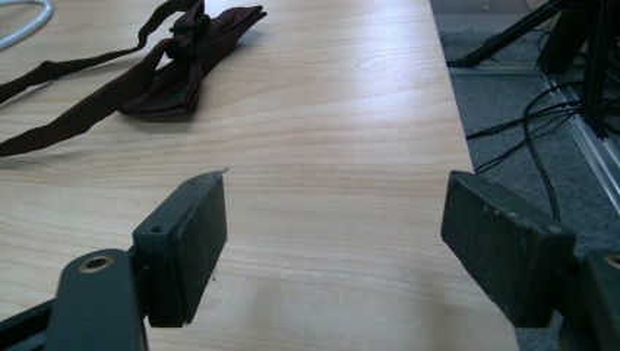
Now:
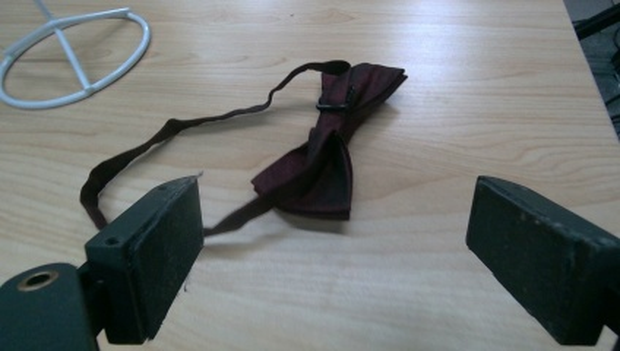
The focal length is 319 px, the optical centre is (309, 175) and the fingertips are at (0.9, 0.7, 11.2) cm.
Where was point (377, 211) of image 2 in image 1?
[225, 113]
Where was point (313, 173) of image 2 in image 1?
[163, 82]
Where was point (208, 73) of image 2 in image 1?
[100, 35]
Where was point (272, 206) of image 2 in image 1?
[115, 111]
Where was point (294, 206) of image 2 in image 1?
[137, 108]
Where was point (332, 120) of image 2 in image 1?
[180, 38]
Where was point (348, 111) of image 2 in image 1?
[202, 35]
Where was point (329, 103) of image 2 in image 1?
[179, 25]
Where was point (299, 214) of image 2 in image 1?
[142, 116]
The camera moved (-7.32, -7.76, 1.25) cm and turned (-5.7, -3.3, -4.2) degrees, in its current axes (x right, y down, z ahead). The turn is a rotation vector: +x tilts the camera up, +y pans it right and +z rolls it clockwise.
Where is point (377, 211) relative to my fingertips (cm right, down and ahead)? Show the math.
Match in image 1: (225, 113)
Lens distortion: small
Corrected for the turn = (225, 113) rotated by (5.7, 3.3, 4.2) degrees = (248, 75)
Parallax in y = 75 − 211 = -136 px
Pixels from centre = 75 − 175 = -100 px
Depth = (focal length × move down − pixels from centre × move ahead) / parallax = (319 × (-7.76) − (-100) × 1.25) / (-136) = (-2475.44 − (-125)) / (-136) = -2350.44 / (-136) = 17.3 cm
Right of the camera = (x − centre x) × depth / focal length = (377 − 309) × 17.3 / 319 = 3.7 cm
Down from the camera = (y − centre y) × depth / focal length = (211 − 175) × 17.3 / 319 = 2.0 cm
Offset = (right, down, depth) − fingertips = (3.7, 2.0, 17.3) − (0.9, 0.7, 11.2) = (2.8, 1.3, 6.1) cm
Would closing now pinch that exact spot? no
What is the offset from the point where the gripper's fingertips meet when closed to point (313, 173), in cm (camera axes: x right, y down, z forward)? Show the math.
Match in image 1: (163, 82)
Lens distortion: small
Corrected for the turn = (163, 82) rotated by (5.7, 3.3, 4.2) degrees = (188, 39)
Parallax in y = 39 − 173 = -134 px
Pixels from centre = 39 − 175 = -136 px
Depth = (focal length × move down − pixels from centre × move ahead) / parallax = (319 × (-7.76) − (-136) × 1.25) / (-134) = (-2475.44 − (-170)) / (-134) = -2305.44 / (-134) = 17.2 cm
Right of the camera = (x − centre x) × depth / focal length = (313 − 309) × 17.2 / 319 = 0.2 cm
Down from the camera = (y − centre y) × depth / focal length = (173 − 175) × 17.2 / 319 = -0.1 cm
Offset = (right, down, depth) − fingertips = (0.2, -0.1, 17.2) − (0.9, 0.7, 11.2) = (-0.7, -0.8, 6.0) cm
Would closing now pinch that exact spot? no
